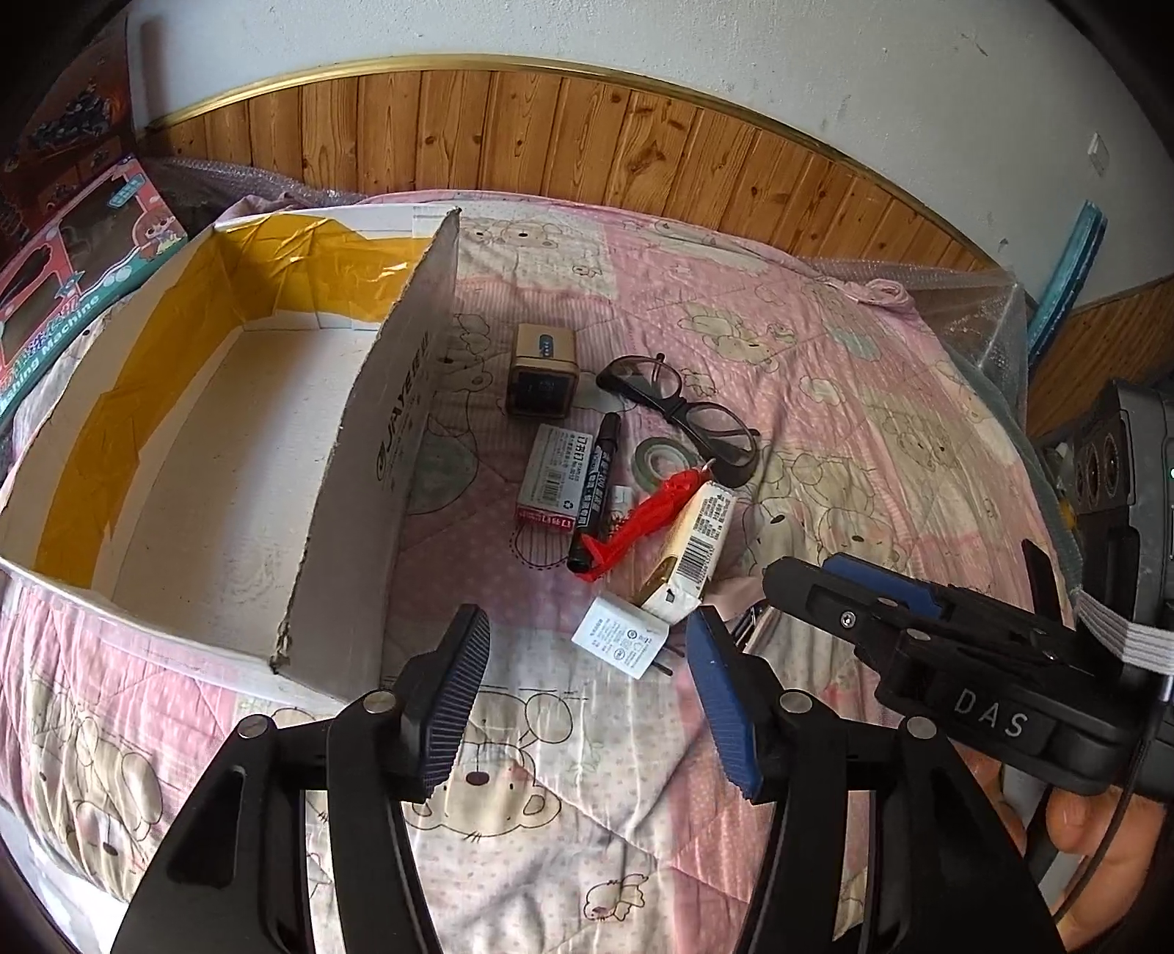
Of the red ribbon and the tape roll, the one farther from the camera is the tape roll.
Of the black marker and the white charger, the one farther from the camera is the black marker.
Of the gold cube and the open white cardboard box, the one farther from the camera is the gold cube.
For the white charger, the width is four centimetres.
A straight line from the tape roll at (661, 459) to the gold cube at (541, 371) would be ten centimetres long.
